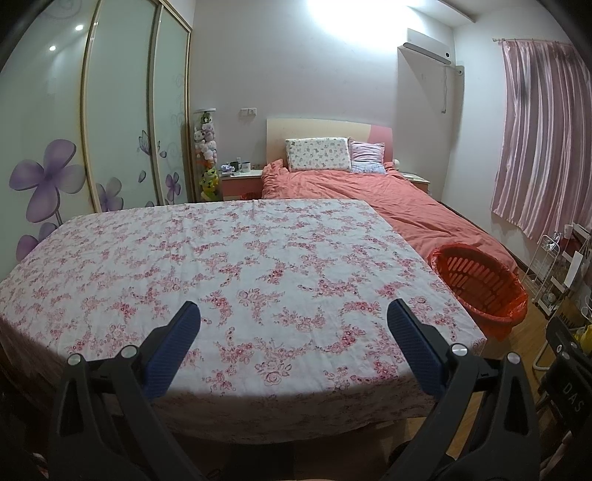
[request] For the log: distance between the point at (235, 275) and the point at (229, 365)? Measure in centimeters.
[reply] 16.7 cm
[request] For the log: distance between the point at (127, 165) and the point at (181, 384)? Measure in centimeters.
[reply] 147.1 cm
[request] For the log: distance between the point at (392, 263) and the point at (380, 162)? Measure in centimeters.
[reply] 221.5 cm
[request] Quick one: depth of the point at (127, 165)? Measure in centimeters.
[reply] 110.6 cm
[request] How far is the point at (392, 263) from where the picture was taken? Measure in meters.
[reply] 0.412 m
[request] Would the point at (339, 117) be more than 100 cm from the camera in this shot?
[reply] yes
